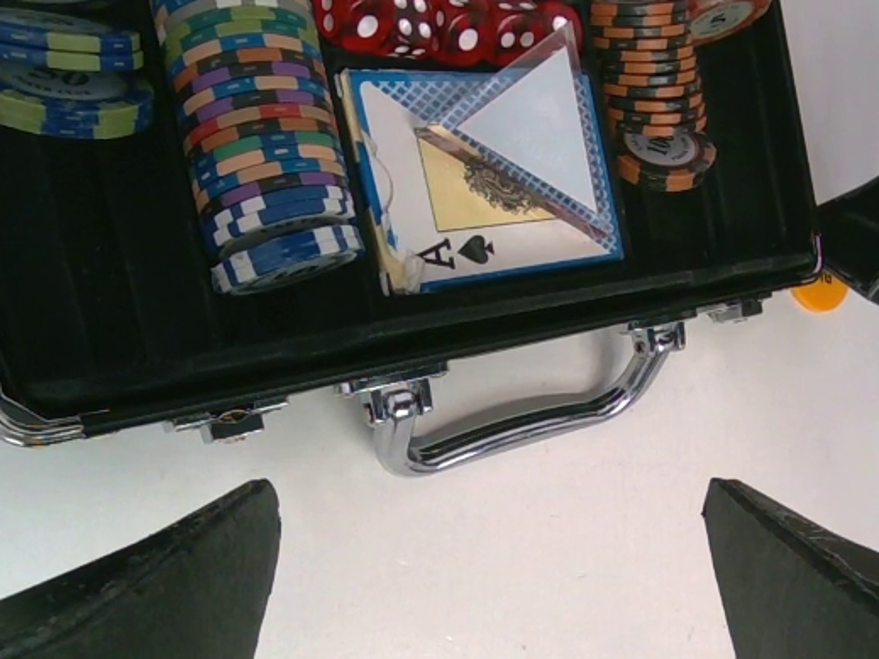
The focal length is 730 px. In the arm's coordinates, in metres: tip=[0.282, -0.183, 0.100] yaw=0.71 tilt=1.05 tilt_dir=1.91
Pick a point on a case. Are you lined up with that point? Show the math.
Case: pixel (109, 348)
Going straight down, the gripper lands at: (335, 484)
Error right in the picture ≈ -0.065 m
Error up in the picture ≈ 0.036 m
Picture right, in the arm's axes = (cos(yaw), sin(yaw)) = (cos(0.71), sin(0.71)) = (0.758, 0.652)
Picture up, in the arm's axes = (-sin(yaw), cos(yaw)) = (-0.652, 0.758)
Move = error right × picture right + error up × picture up = -0.065 × (0.758, 0.652) + 0.036 × (-0.652, 0.758) = (-0.073, -0.015) m
Goal = tip + move = (0.282, -0.183) + (-0.073, -0.015) = (0.209, -0.198) m
Distance to move = √((-0.073)² + (-0.015)²) = 0.075 m
Lined up (within 0.02 m)? 0.075 ≥ 0.02, so no
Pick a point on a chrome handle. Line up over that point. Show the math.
Chrome handle: pixel (414, 456)
Going straight down, the gripper lands at: (335, 484)
Error right in the picture ≈ 0.026 m
Error up in the picture ≈ 0.008 m
Picture right, in the arm's axes = (cos(yaw), sin(yaw)) = (cos(0.71), sin(0.71)) = (0.758, 0.652)
Picture up, in the arm's axes = (-sin(yaw), cos(yaw)) = (-0.652, 0.758)
Move = error right × picture right + error up × picture up = 0.026 × (0.758, 0.652) + 0.008 × (-0.652, 0.758) = (0.014, 0.023) m
Goal = tip + move = (0.282, -0.183) + (0.014, 0.023) = (0.296, -0.160) m
Distance to move = √(0.014² + 0.023²) = 0.027 m
Lined up before moving (within 0.02 m)? 0.027 ≥ 0.02, so no
